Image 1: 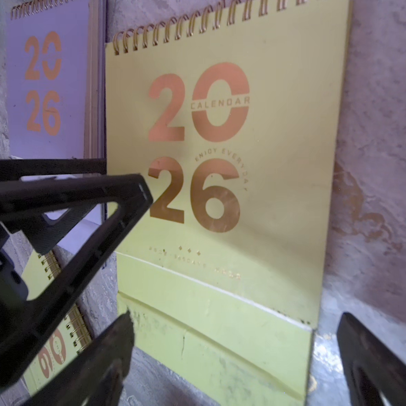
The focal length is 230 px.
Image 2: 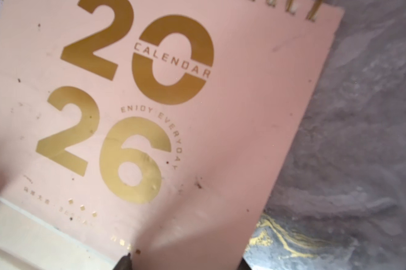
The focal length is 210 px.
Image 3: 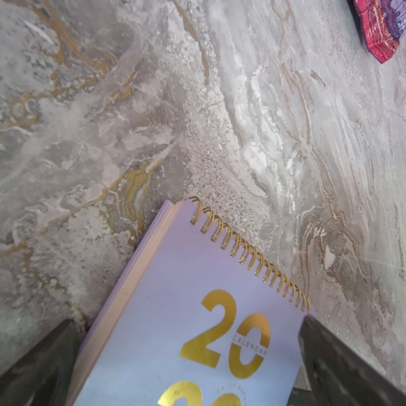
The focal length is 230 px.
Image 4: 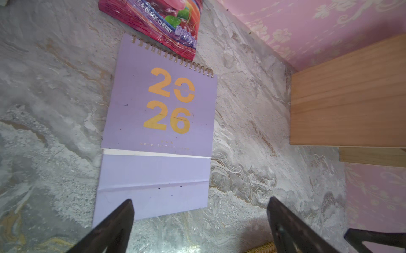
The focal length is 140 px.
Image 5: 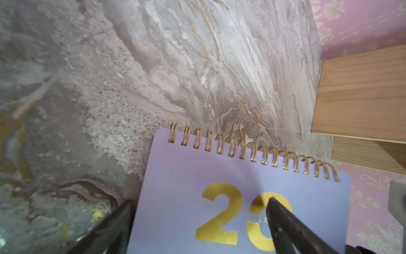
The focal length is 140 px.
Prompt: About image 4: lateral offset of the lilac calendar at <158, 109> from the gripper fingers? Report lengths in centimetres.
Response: Left: 5.8 cm

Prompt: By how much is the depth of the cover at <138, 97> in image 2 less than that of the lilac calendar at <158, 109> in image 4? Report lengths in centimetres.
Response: 10.3 cm

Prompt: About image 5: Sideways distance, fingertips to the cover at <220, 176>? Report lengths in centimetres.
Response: Right: 1.3 cm

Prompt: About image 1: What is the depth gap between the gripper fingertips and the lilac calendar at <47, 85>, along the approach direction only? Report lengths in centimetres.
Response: 16.2 cm

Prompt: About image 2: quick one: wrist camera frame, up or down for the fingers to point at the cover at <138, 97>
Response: Up

